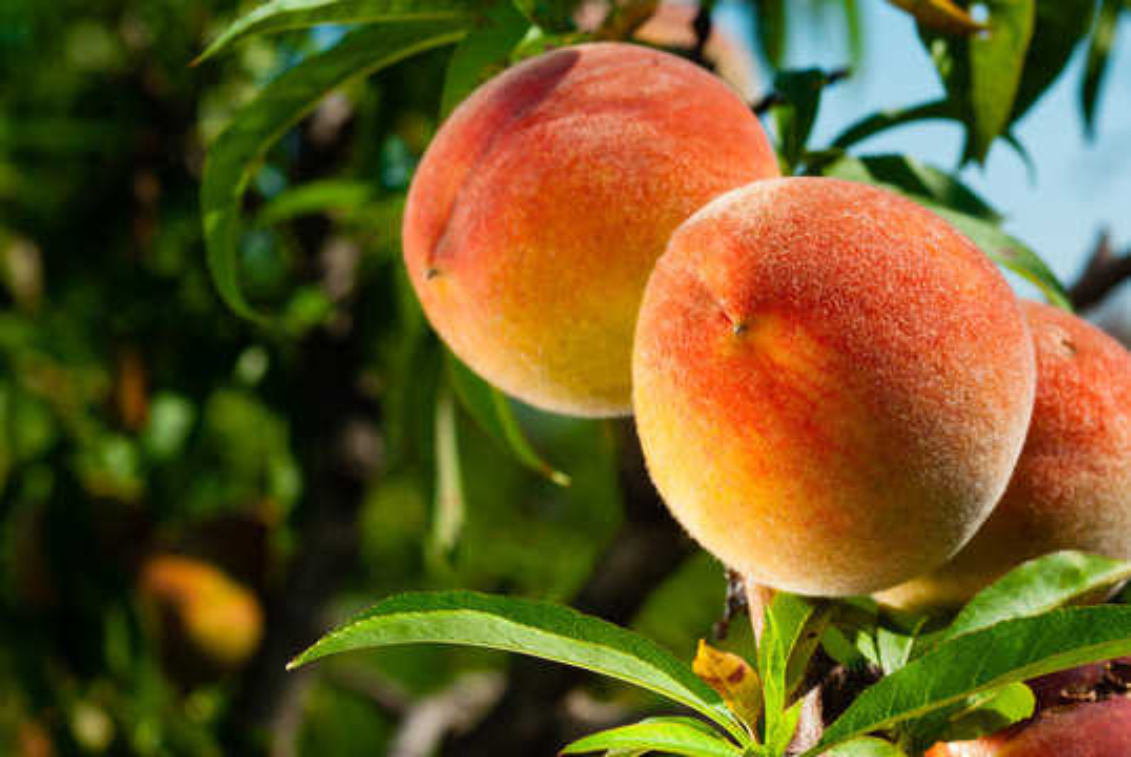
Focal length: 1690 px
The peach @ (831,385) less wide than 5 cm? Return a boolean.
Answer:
False
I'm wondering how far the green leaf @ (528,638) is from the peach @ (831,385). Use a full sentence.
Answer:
The peach @ (831,385) and the green leaf @ (528,638) sit about 6.9 cm from each other.
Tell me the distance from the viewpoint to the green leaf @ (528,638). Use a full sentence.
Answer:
In this image, the depth of the green leaf @ (528,638) is roughly 29.2 cm.
